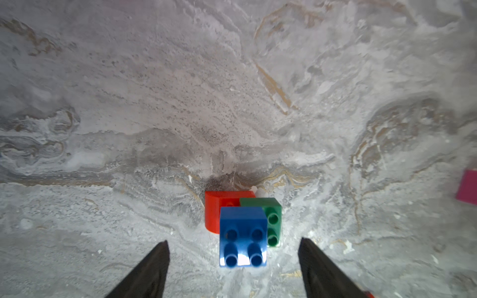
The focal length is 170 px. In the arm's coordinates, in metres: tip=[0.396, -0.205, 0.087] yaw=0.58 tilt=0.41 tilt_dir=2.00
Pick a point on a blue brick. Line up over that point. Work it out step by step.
Blue brick: pixel (243, 237)
Where the gripper would land: (232, 235)
Offset right in the picture ~ 0.006 m
Offset up in the picture ~ -0.002 m
Picture right, in the arm's axes = (cos(yaw), sin(yaw)) = (cos(0.58), sin(0.58)) = (0.836, 0.548)
Picture up, in the arm's axes = (-sin(yaw), cos(yaw)) = (-0.548, 0.836)
Move = offset right * picture right + offset up * picture up = 0.006 * (0.836, 0.548) + (-0.002) * (-0.548, 0.836) = (0.006, 0.002) m
Goal = tip + move = (0.396, -0.205) + (0.006, 0.002) = (0.402, -0.203) m
Distance to move = sqrt(0.006**2 + 0.002**2) = 0.006 m
Already lined up (within 0.02 m)? 0.006 < 0.02, so yes
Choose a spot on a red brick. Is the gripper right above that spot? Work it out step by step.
Red brick: pixel (212, 211)
Where the gripper would land: (232, 235)
Offset right in the picture ~ -0.015 m
Offset up in the picture ~ -0.001 m
Picture right, in the arm's axes = (cos(yaw), sin(yaw)) = (cos(0.58), sin(0.58)) = (0.836, 0.548)
Picture up, in the arm's axes = (-sin(yaw), cos(yaw)) = (-0.548, 0.836)
Move = offset right * picture right + offset up * picture up = -0.015 * (0.836, 0.548) + (-0.001) * (-0.548, 0.836) = (-0.012, -0.009) m
Goal = tip + move = (0.396, -0.205) + (-0.012, -0.009) = (0.384, -0.214) m
Distance to move = sqrt((-0.012)**2 + (-0.009)**2) = 0.015 m
Lined up (within 0.02 m)? 0.015 < 0.02, so yes
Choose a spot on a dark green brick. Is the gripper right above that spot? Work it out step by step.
Dark green brick: pixel (273, 219)
Where the gripper would land: (232, 235)
Offset right in the picture ~ 0.032 m
Offset up in the picture ~ 0.000 m
Picture right, in the arm's axes = (cos(yaw), sin(yaw)) = (cos(0.58), sin(0.58)) = (0.836, 0.548)
Picture up, in the arm's axes = (-sin(yaw), cos(yaw)) = (-0.548, 0.836)
Move = offset right * picture right + offset up * picture up = 0.032 * (0.836, 0.548) + 0.000 * (-0.548, 0.836) = (0.027, 0.018) m
Goal = tip + move = (0.396, -0.205) + (0.027, 0.018) = (0.423, -0.187) m
Distance to move = sqrt(0.027**2 + 0.018**2) = 0.032 m
Lined up (within 0.02 m)? 0.032 >= 0.02, so no
